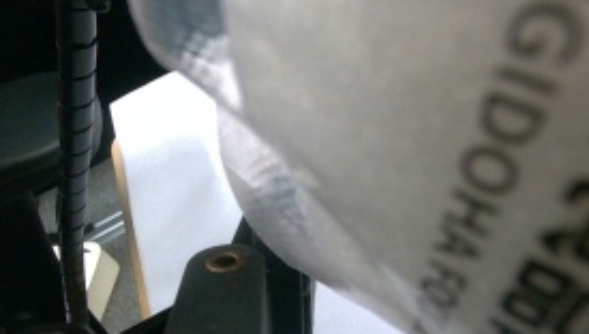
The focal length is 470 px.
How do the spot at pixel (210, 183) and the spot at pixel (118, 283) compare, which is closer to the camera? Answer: the spot at pixel (210, 183)
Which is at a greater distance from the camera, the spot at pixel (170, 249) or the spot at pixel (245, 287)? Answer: the spot at pixel (170, 249)
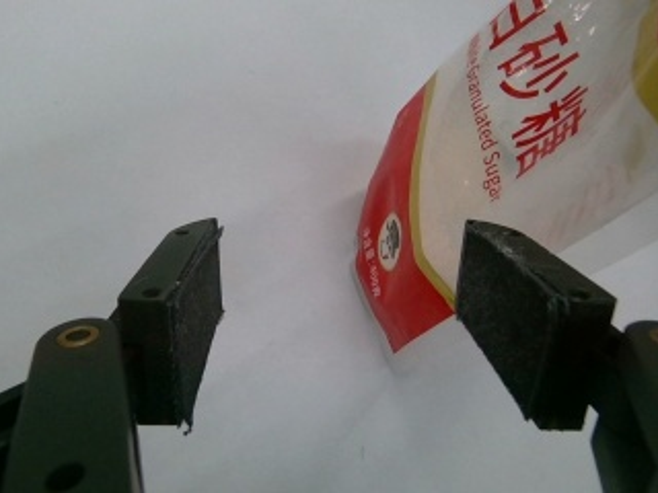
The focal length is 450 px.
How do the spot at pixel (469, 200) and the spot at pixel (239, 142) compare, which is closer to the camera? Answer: the spot at pixel (469, 200)
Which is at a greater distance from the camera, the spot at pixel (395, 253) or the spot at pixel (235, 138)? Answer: the spot at pixel (235, 138)
